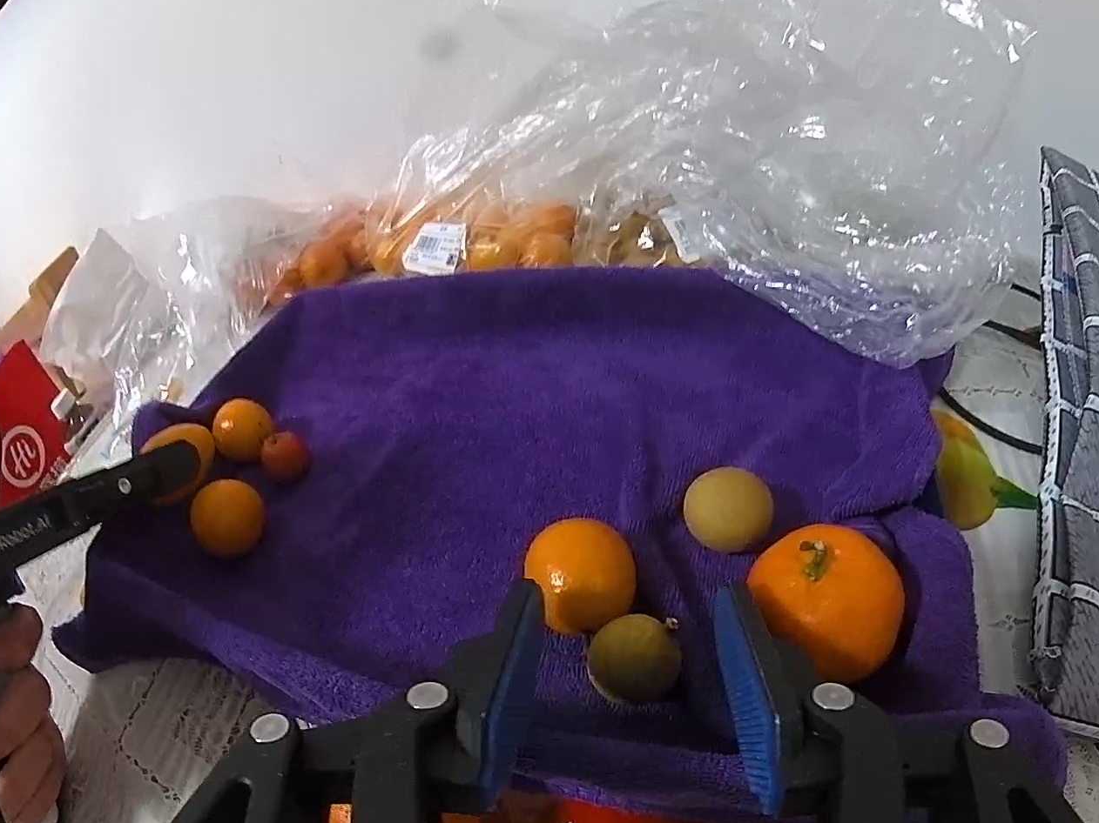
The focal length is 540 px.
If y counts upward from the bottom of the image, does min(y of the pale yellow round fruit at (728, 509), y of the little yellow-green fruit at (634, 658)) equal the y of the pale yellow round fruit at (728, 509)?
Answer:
No.
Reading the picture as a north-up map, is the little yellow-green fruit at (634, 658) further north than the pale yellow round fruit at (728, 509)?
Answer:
No.
